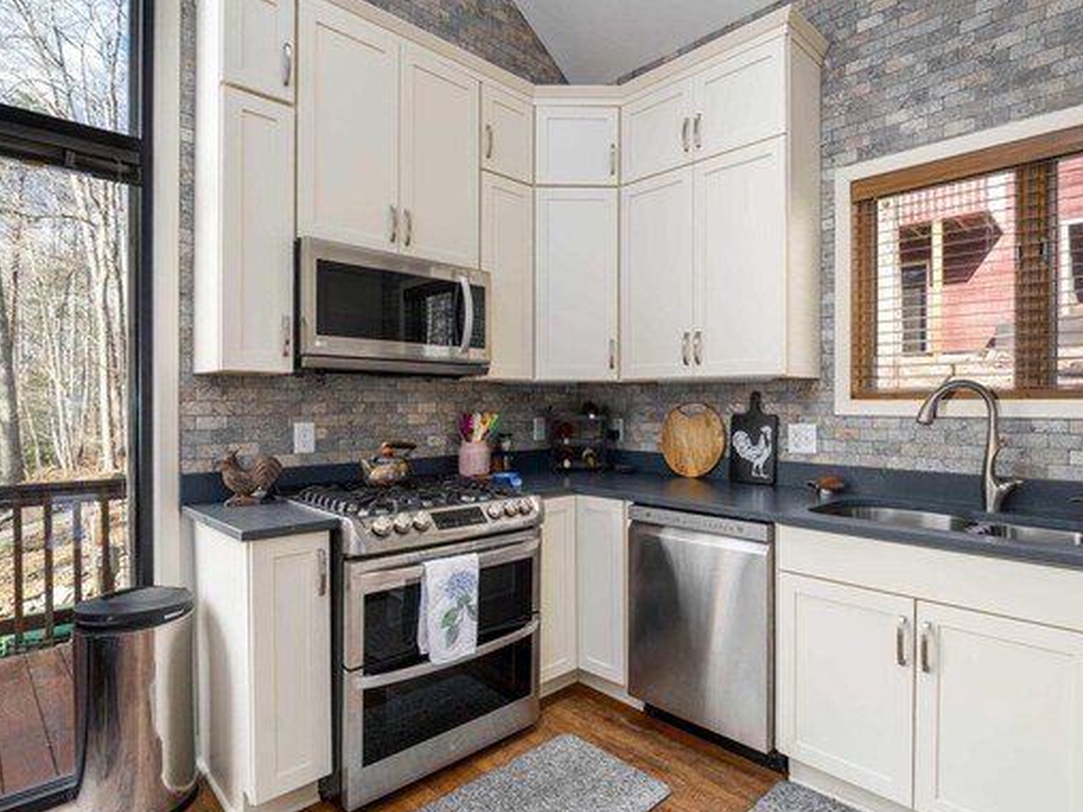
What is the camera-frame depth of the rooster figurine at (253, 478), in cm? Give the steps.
Edges: (218, 470), (282, 470)
Actual size parallel to the image plane: about 22.3 cm
Apparent size = 282 - 218 = 64 px
Focal length: about 660 px
Distance = focal length * actual size / apparent size = 660 * 22.3 / 64 = 230.0 cm
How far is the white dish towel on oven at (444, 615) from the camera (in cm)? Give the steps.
Edges: (449, 556), (447, 663)
Actual size parallel to the image plane: about 35.8 cm
Apparent size = sqrt((449 - 447)^2 + (663 - 556)^2) = 107 px
Distance = focal length * actual size / apparent size = 660 * 35.8 / 107 = 220.8 cm
